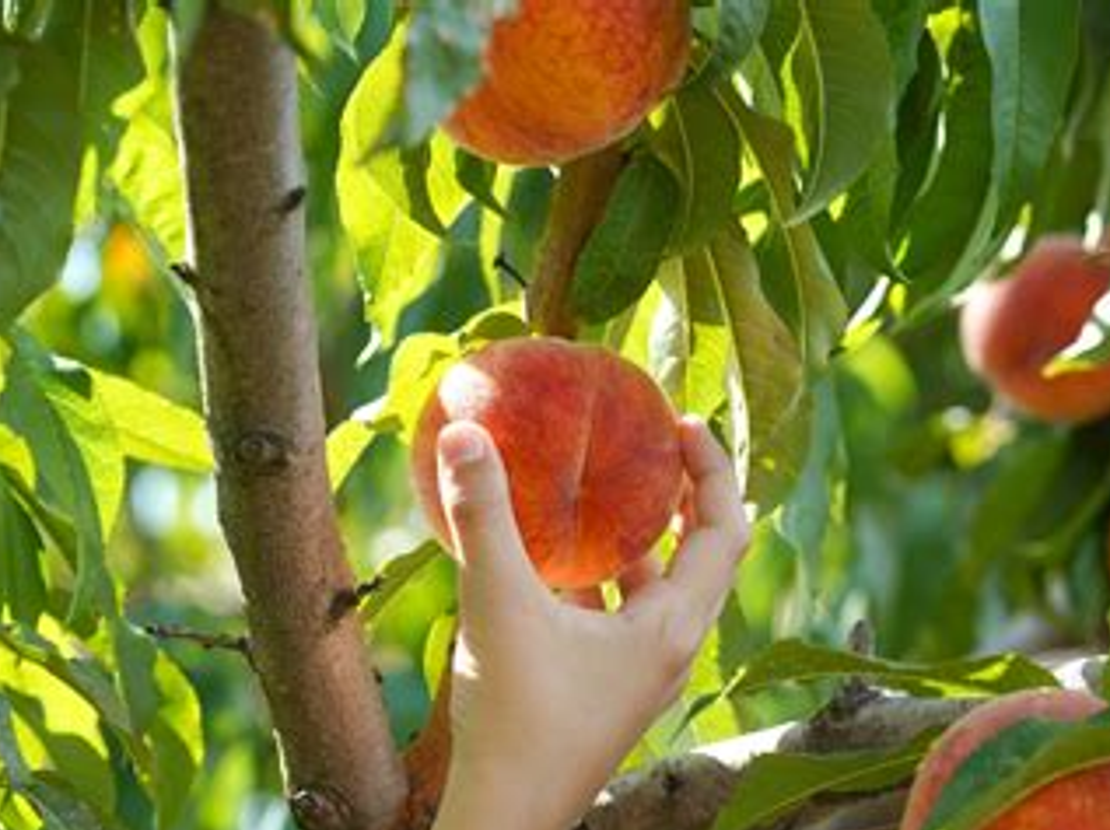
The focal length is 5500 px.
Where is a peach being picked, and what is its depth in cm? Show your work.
Location: (565, 453)
Edges: (453, 365), (660, 534)
Apparent size = sqrt((660 - 453)**2 + (534 - 365)**2) = 267 px
Actual size ~ 6.8 cm
Depth = focal length * actual size / apparent size = 5500 * 6.8 / 267 = 140.1 cm
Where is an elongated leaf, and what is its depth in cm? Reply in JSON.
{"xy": [803, 786], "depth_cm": 142.9}
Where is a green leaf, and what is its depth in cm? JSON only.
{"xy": [1062, 758], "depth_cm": 135.1}
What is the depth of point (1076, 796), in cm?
137.0
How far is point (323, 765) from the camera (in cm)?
144.7
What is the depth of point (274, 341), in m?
1.34
